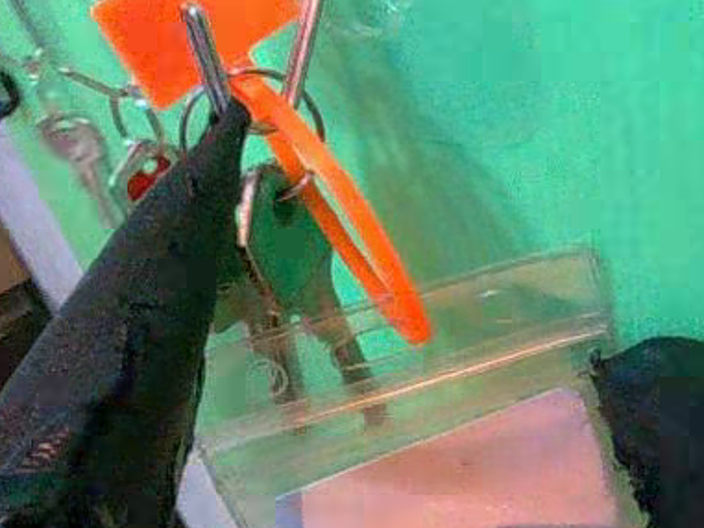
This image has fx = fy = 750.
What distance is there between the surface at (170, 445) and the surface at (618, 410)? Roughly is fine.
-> 2 inches.
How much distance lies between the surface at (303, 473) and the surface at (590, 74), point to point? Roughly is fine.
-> 3 inches.
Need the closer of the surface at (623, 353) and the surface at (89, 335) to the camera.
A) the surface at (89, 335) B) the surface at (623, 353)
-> A
